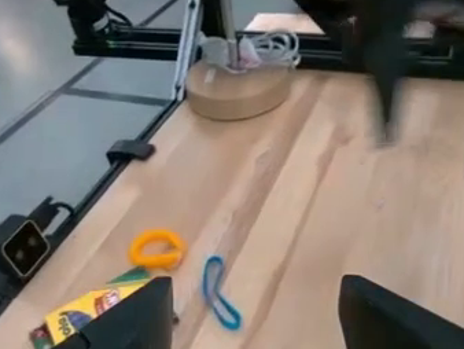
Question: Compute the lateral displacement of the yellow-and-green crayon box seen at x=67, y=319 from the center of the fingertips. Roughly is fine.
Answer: Left: 14 centimetres

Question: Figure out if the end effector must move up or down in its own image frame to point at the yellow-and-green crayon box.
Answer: Down

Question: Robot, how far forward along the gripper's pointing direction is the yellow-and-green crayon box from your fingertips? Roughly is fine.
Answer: 23 centimetres

